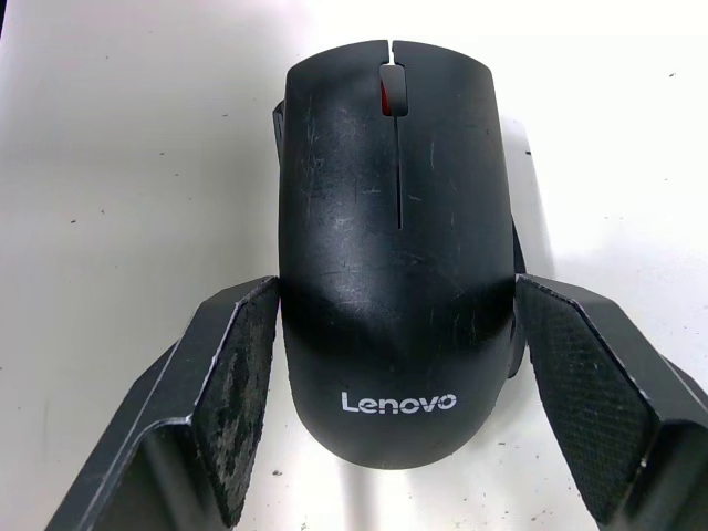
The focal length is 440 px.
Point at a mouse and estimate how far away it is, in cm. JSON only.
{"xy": [399, 259], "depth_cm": 9.7}
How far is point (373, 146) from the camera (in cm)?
10.3
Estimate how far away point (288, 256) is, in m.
0.109
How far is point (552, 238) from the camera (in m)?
0.130
